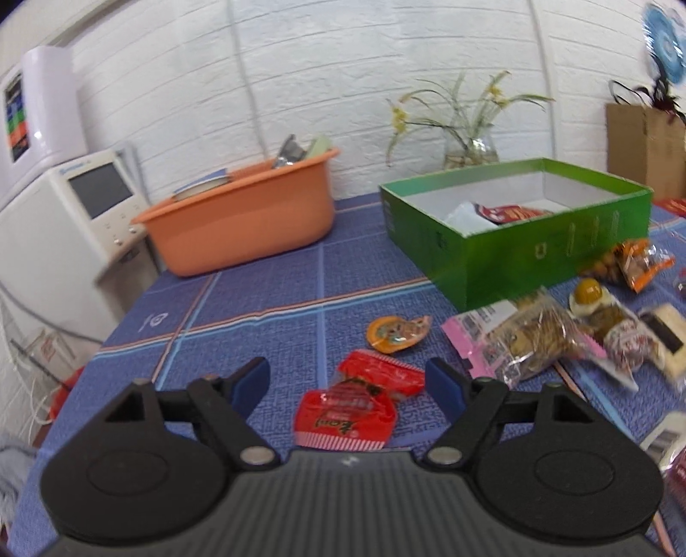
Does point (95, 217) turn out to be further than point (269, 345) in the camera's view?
Yes

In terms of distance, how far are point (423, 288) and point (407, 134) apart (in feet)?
1.439

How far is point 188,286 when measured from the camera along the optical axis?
1.372 ft

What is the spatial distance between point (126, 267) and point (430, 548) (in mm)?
679

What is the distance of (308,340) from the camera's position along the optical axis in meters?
0.257

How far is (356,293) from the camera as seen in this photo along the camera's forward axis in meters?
0.306

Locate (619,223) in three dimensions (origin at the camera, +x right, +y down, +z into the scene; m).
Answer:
(0.263, -0.062, 0.231)

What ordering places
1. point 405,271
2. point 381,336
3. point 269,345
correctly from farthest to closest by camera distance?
point 405,271 → point 269,345 → point 381,336

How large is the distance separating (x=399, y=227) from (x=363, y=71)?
1.309 ft

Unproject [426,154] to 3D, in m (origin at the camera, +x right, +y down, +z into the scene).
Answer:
(0.151, -0.273, 0.616)

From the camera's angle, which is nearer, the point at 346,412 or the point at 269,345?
the point at 346,412

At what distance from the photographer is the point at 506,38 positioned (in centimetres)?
48.6

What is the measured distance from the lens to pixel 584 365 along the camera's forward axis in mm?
165

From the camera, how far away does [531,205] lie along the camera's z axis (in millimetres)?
418

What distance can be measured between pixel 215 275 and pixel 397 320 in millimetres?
307

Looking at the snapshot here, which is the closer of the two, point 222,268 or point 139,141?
point 222,268

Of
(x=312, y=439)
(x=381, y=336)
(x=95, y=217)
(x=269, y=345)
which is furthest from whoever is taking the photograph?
(x=95, y=217)

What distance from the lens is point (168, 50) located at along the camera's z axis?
1.459 feet

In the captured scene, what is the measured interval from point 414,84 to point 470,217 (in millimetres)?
424

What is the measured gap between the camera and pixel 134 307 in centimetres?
39.8

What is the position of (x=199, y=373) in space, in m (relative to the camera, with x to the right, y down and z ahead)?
(-0.131, 0.074, 0.242)

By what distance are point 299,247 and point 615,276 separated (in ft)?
1.260

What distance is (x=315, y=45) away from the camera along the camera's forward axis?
49.0cm
